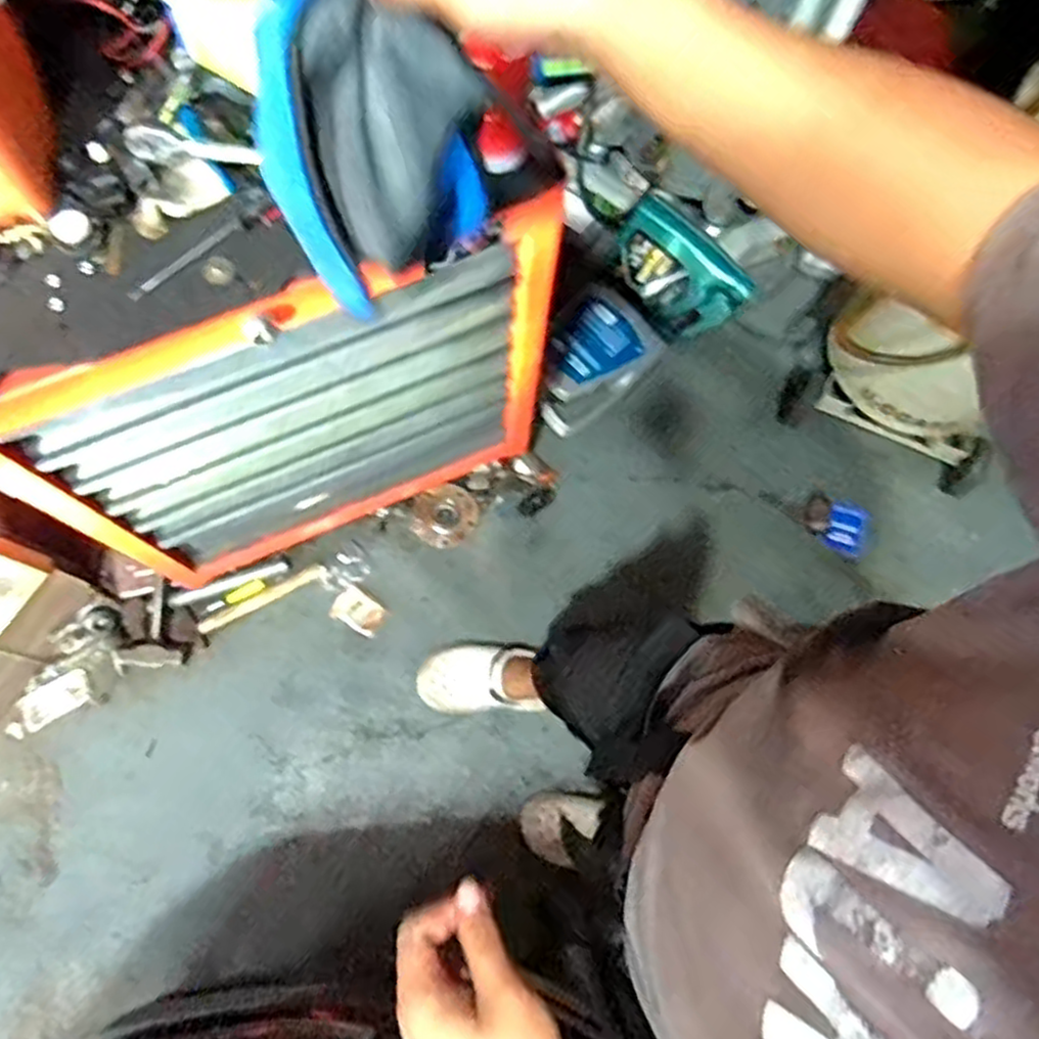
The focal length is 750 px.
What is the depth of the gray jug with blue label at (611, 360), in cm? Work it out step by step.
Opposite edges: (636, 309), (540, 417)
Physical size ≈ 30.5 cm
Size in pixels = √((636 - 540)² + (417 - 309)²) = 144 px
Depth = focal length · physical size / size in pixels = 750 · 30.5 / 144 = 158.9 cm
